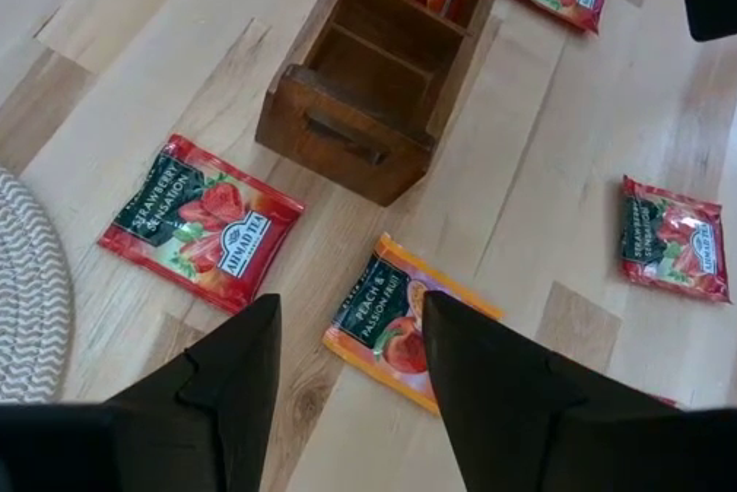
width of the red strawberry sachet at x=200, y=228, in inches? 2.7 in
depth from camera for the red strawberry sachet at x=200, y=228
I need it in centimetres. 22.3 cm
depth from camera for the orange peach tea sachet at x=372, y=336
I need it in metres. 0.228 m
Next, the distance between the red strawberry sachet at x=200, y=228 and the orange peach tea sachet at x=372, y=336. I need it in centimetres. 9.7 cm
